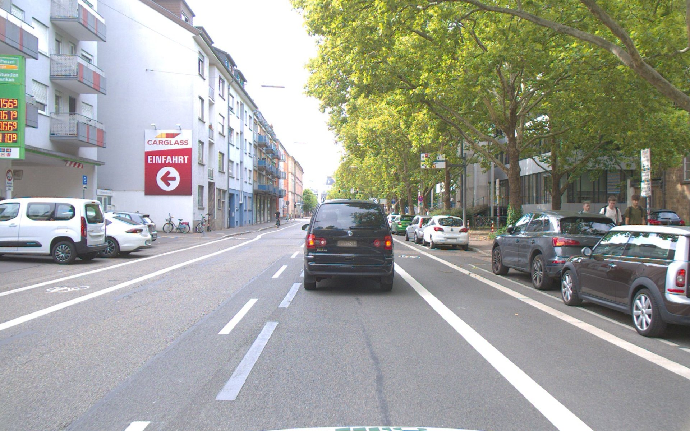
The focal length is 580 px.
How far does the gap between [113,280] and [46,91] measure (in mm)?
19495

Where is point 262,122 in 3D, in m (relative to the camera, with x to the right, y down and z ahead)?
(-10.70, -10.40, 70.59)

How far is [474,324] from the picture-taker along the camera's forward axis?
8117 millimetres

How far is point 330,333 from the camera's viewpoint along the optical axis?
7.31 m

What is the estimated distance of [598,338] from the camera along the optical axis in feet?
24.3

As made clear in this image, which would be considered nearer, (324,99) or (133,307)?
(133,307)

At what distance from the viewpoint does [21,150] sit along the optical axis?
19.5 metres

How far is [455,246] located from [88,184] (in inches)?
720

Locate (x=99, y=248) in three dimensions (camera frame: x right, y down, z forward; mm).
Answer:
(-7516, 1042, 17389)

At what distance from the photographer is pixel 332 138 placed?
230ft

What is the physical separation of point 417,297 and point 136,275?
7397mm

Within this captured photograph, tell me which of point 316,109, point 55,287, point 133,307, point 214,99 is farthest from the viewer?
point 214,99

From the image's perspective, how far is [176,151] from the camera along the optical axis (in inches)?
1467

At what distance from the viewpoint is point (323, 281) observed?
11.2 m

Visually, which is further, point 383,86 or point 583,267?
point 383,86

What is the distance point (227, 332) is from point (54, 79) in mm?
26480

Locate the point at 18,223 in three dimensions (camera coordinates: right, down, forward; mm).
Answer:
(-9563, 319, 16726)

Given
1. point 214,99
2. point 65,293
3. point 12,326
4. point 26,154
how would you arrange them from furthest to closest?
point 214,99 > point 26,154 > point 65,293 > point 12,326

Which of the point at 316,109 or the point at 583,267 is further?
the point at 316,109

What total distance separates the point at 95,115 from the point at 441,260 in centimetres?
2475

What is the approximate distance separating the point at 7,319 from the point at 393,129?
4132 cm

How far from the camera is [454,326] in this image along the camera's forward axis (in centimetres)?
788

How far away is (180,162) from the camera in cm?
3726
